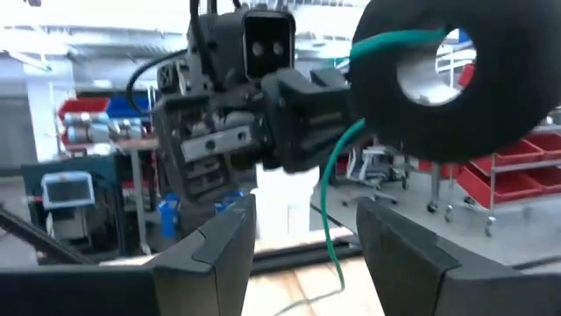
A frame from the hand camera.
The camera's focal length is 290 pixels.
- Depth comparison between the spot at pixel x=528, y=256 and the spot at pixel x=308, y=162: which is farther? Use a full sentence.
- Between the spot at pixel x=308, y=162 and the spot at pixel x=528, y=256, the one that lies farther from the camera is the spot at pixel x=528, y=256.
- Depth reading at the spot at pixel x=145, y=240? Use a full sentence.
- In camera coordinates, the spot at pixel x=145, y=240 has a depth of 7.5 ft.
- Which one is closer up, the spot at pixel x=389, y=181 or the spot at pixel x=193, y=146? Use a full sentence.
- Of the spot at pixel x=389, y=181 and the spot at pixel x=193, y=146, the lower depth value goes to the spot at pixel x=193, y=146.
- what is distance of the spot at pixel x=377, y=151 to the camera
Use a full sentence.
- The spot at pixel x=377, y=151 has a depth from the camera of 12.1 ft.
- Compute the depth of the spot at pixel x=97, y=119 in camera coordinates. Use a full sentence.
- The range from the camera to the spot at pixel x=97, y=119 is 6.8 ft.
